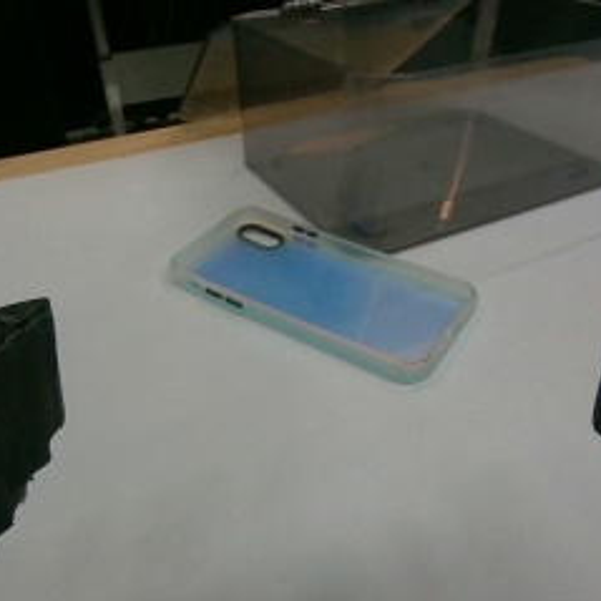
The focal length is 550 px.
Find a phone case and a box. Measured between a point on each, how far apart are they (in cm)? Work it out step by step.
Phone case: pixel (363, 305), depth ≈ 26.9 cm
Box: pixel (441, 114), depth ≈ 26.5 cm
Gap in the image plane ≈ 10.0 cm
Depth gap = 26.9 − 26.5 = 0.4 cm
Straight-line distance = √(gap in the image plane² + depth gap²) = √(10.0² + 0.4²) = 10.0 cm
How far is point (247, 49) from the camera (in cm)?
34.0
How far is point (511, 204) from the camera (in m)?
0.33
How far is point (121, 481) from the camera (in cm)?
19.6
